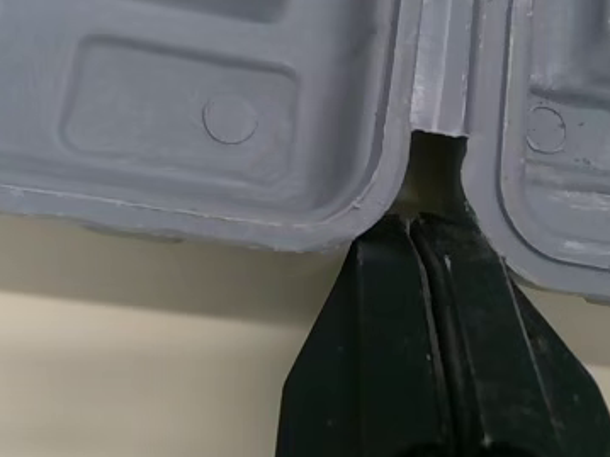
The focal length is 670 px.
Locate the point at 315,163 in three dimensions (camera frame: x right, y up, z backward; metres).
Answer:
(0.002, 0.010, -0.102)

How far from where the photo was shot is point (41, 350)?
0.10m

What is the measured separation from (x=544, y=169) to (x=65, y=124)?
2.94 inches

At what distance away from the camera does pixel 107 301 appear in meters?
0.11

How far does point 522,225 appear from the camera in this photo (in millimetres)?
86

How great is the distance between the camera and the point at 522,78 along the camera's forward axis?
0.09m

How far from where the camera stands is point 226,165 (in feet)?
0.33

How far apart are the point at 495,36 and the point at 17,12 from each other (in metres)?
0.07

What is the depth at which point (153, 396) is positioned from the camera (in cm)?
10.6

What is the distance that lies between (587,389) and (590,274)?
2.8cm

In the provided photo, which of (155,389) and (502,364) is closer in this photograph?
(502,364)

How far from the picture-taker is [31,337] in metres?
0.10

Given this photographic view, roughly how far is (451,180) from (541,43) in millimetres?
35

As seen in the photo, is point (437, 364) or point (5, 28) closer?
point (437, 364)

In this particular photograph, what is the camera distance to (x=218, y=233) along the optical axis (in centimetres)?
8.3

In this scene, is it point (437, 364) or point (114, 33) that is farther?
point (114, 33)

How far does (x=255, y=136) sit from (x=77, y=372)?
0.04m

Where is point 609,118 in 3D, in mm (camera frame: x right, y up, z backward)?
(52, 19, -108)

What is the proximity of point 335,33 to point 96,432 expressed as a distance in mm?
72

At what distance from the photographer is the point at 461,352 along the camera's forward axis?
0.07 m

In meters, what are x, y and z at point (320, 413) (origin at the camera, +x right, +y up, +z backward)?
(0.002, -0.017, -0.062)
